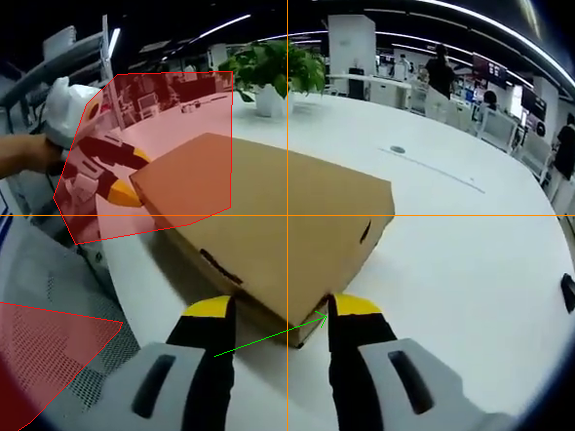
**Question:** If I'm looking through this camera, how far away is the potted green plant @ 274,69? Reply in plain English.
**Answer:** Estimated at 51.4 centimetres.

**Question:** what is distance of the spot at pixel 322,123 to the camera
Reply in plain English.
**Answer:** Somewhere near 59.3 centimetres.

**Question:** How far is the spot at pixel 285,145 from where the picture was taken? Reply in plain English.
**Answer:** 46.7 centimetres, roughly.

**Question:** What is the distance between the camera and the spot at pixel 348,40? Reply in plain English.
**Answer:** I'd say 368.5 centimetres.

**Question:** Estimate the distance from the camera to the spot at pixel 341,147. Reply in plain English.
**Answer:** The spot at pixel 341,147 sits about 44.8 centimetres away.

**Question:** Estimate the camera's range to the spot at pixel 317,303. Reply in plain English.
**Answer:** I'd say 9.7 centimetres.

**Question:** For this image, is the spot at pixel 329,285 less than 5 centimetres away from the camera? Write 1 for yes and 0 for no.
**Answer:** 0

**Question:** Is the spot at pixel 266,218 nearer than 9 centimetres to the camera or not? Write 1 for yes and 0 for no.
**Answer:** 0

